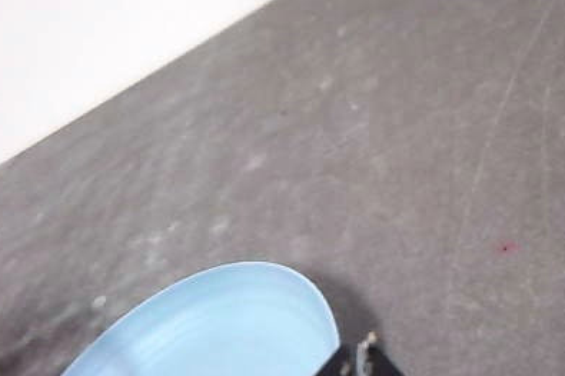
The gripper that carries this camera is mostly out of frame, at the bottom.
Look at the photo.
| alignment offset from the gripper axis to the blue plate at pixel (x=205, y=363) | Left by 80 mm / down by 113 mm |
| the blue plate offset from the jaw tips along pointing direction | 177 mm |
